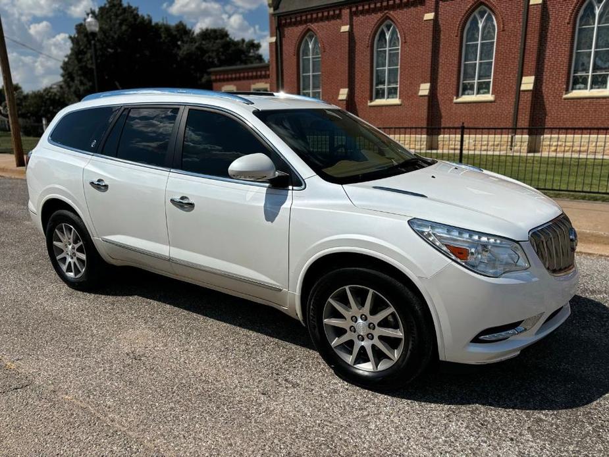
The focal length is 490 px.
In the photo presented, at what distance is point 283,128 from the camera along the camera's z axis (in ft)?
11.9

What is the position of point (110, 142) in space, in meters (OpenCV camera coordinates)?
(-1.72, -0.77, 4.38)

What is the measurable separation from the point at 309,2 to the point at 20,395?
1020 inches

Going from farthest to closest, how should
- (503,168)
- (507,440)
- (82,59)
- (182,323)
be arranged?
(82,59), (503,168), (182,323), (507,440)

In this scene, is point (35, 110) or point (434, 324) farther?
point (35, 110)

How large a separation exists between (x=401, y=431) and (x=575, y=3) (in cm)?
2097

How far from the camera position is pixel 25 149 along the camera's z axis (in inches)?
845

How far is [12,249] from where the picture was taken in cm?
643

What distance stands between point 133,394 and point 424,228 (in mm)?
2046

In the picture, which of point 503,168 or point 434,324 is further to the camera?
point 503,168

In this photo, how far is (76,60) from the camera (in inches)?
1732

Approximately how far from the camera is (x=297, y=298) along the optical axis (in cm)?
333

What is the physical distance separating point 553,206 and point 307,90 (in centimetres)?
2485

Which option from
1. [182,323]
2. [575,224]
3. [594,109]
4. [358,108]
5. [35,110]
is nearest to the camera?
[182,323]

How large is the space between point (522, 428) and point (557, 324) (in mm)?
713

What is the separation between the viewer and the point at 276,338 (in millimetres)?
3838

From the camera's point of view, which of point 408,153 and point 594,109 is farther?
point 594,109

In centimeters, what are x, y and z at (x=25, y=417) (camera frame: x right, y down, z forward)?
(-160, 109, 282)

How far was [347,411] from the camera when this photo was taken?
288 cm

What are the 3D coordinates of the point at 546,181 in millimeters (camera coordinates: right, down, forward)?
(5134, -1000, 10438)

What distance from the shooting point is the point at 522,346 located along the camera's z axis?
9.21 ft

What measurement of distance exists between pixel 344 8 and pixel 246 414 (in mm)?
24625

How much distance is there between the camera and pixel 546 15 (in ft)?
62.7
